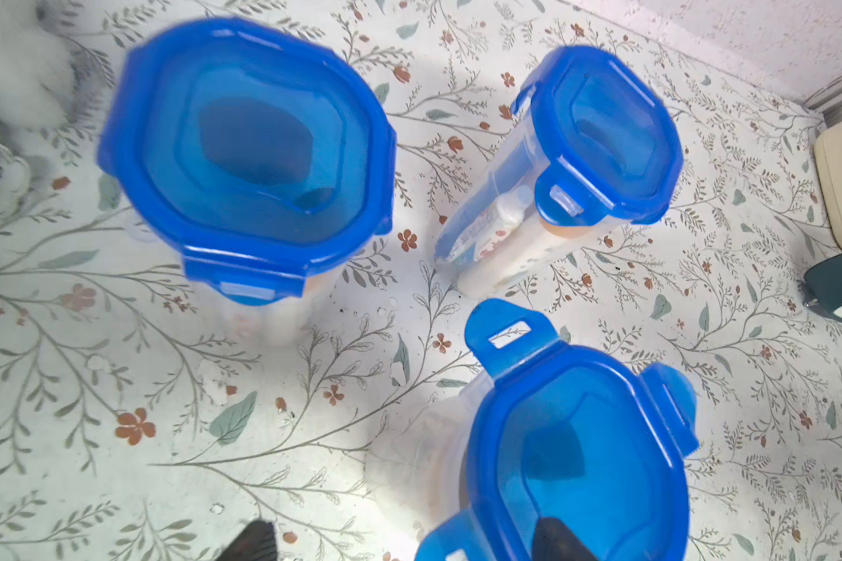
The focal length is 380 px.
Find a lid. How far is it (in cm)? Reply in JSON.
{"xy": [209, 101], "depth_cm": 12.5}
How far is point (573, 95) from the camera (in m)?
0.18
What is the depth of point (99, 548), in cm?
19.3
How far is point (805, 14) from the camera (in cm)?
51.3
